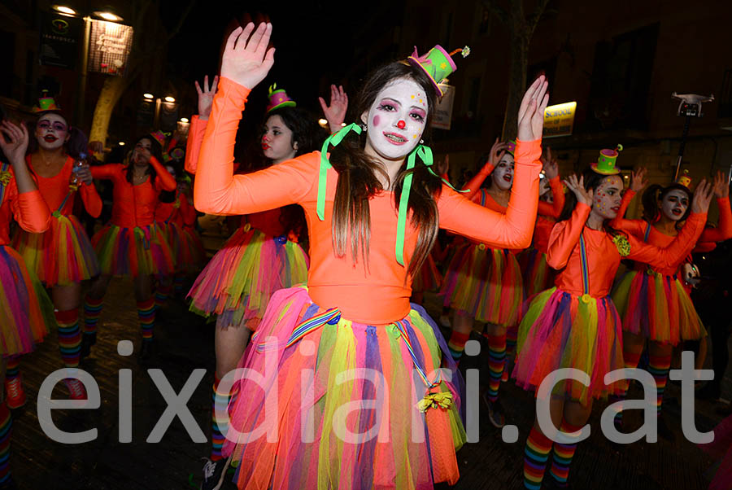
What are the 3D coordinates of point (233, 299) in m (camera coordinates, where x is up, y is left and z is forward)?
(-0.36, 0.87, 3.22)

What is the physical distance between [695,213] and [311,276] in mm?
3671

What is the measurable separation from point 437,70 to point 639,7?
16330 mm

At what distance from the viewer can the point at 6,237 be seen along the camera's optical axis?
9.86ft

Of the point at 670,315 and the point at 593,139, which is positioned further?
the point at 593,139

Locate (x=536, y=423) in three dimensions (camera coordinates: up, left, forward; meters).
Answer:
(-1.19, -1.13, 3.28)

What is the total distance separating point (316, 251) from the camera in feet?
7.07

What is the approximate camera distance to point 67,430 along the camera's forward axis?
12.1 feet

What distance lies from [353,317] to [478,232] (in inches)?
26.9

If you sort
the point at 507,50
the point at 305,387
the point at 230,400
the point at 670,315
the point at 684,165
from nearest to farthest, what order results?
the point at 305,387, the point at 230,400, the point at 670,315, the point at 684,165, the point at 507,50

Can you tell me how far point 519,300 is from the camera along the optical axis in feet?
16.2

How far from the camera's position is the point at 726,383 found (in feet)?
20.8

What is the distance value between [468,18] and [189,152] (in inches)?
918

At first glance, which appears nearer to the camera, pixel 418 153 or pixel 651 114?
pixel 418 153

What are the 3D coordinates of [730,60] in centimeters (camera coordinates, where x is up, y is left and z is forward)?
(467, -925, 1251)

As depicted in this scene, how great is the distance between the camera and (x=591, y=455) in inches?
165

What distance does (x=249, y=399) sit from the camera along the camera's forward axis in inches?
80.2

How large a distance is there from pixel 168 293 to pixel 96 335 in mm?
1655

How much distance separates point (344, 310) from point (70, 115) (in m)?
27.6

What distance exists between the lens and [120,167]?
536 cm

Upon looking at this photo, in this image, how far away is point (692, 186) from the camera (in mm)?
13938

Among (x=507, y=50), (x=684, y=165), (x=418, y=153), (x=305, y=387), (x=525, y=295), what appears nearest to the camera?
(x=305, y=387)

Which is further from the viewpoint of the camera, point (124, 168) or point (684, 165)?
point (684, 165)
